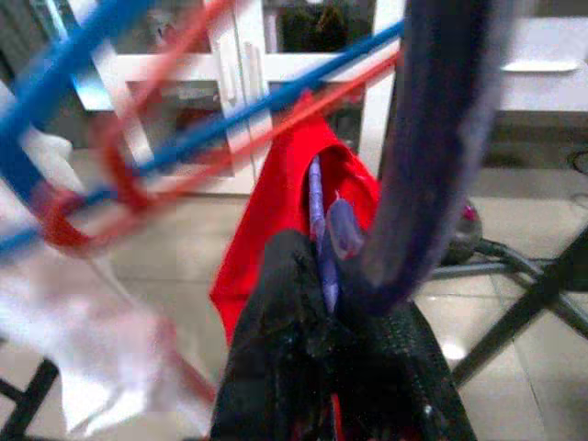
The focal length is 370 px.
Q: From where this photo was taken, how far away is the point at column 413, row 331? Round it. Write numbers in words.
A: Six centimetres
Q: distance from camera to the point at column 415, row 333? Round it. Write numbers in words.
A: Six centimetres
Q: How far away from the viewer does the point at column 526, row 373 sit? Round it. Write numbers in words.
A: Seventy-seven centimetres
